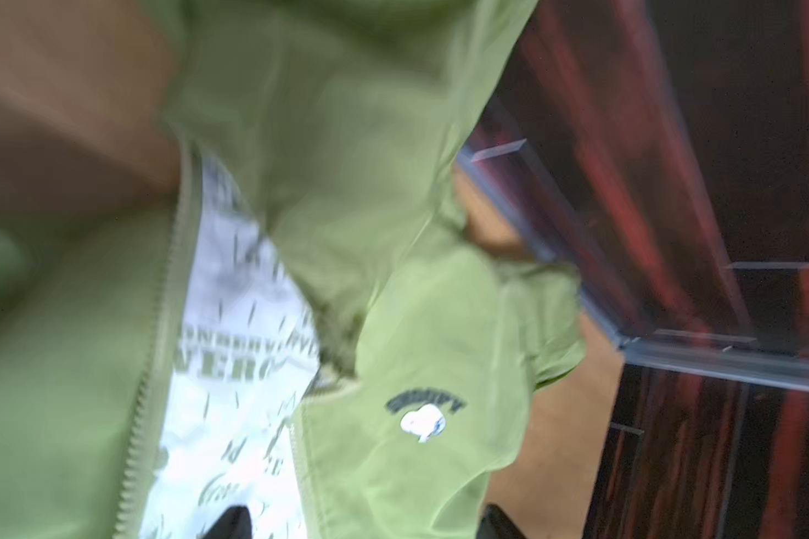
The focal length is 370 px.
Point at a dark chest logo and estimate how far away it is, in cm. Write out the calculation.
Location: (426, 416)
Edges: (403, 430), (438, 389)
Size in pixels = sqrt((438 - 403)^2 + (430 - 389)^2) = 54 px
Actual size: about 4.2 cm
Distance = focal length * actual size / size in pixels = 370 * 4.2 / 54 = 28.8 cm
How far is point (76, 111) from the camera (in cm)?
18.4
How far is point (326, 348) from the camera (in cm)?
19.3
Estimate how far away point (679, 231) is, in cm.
36.9
